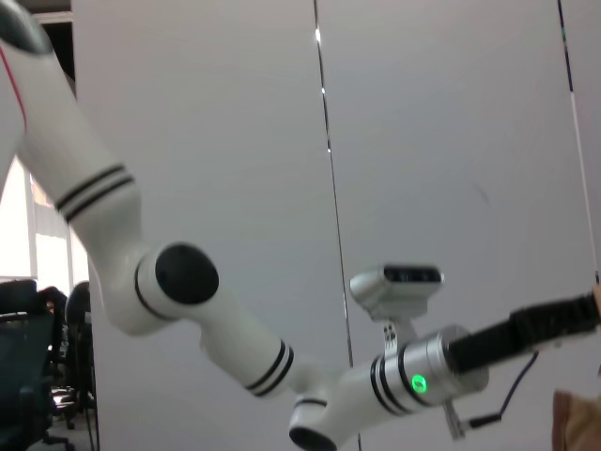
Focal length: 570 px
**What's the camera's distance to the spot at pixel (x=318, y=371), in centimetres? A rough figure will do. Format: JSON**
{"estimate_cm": 57}

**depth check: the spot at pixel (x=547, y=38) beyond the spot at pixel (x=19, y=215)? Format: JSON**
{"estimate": false}

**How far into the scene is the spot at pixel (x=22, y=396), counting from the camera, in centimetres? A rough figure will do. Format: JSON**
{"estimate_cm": 289}

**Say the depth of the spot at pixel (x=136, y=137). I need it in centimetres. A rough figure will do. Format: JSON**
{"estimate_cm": 90}

